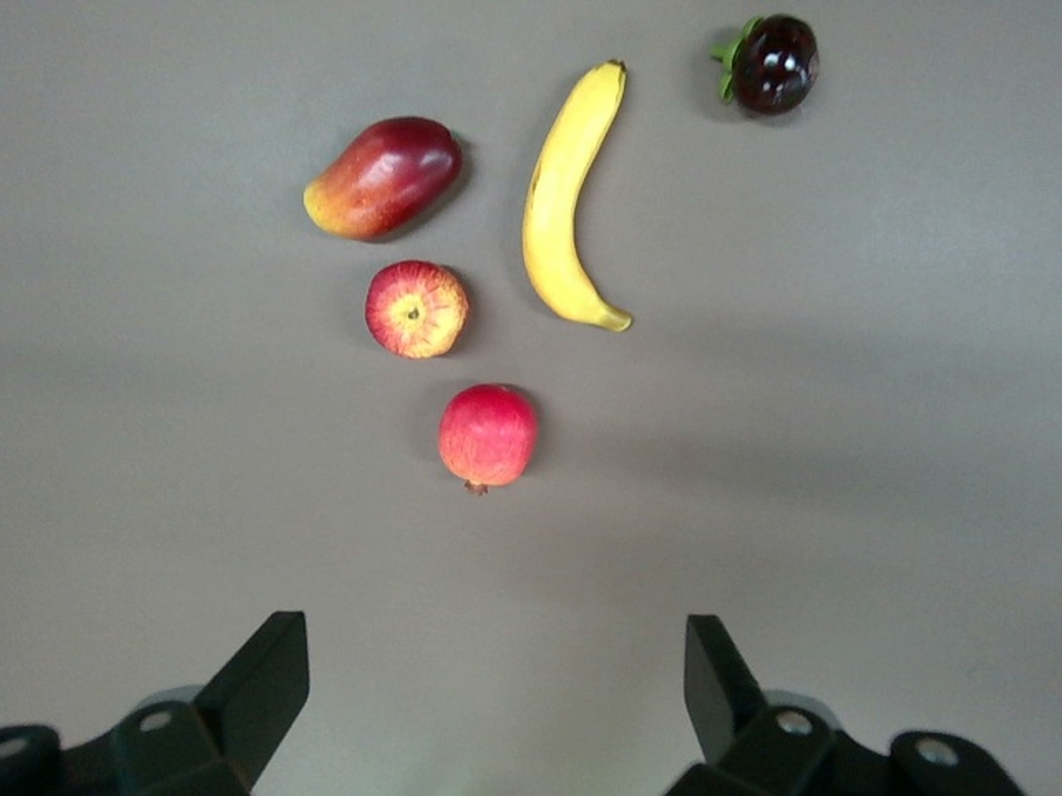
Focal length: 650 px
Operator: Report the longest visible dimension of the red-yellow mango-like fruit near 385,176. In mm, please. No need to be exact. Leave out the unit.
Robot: 112
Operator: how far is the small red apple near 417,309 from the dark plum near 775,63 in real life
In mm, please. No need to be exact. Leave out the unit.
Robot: 290
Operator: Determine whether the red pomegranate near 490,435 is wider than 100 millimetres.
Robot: No
